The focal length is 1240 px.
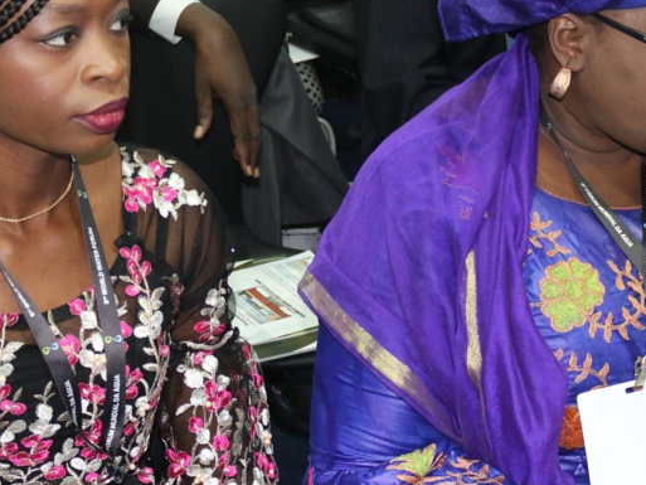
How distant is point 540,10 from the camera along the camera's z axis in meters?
1.67

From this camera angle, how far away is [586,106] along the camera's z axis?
1721 millimetres

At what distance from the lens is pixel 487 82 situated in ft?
5.91

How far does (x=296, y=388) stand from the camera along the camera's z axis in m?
3.25

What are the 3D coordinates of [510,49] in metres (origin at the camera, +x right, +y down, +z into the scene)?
(0.28, -0.29, 1.83)

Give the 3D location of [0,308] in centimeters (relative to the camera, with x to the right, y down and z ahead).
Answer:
(-40, 8, 155)

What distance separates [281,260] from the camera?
2.63m

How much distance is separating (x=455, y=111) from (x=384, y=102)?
1620mm

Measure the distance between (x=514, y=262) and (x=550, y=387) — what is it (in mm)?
169

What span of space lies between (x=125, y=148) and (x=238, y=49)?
79 cm

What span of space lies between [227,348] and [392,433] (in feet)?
0.88

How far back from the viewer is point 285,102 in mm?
3035

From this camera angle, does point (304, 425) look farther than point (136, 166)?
Yes

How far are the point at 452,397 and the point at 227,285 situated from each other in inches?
14.0

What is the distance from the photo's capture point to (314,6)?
4.41m

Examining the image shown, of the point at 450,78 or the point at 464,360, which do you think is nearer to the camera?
the point at 464,360

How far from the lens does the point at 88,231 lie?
161 centimetres

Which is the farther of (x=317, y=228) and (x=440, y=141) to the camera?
(x=317, y=228)

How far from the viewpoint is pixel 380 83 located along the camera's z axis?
3363 mm

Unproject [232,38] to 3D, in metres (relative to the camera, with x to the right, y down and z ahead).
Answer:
(-0.18, -0.41, 2.48)

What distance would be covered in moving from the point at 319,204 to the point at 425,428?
54.6 inches
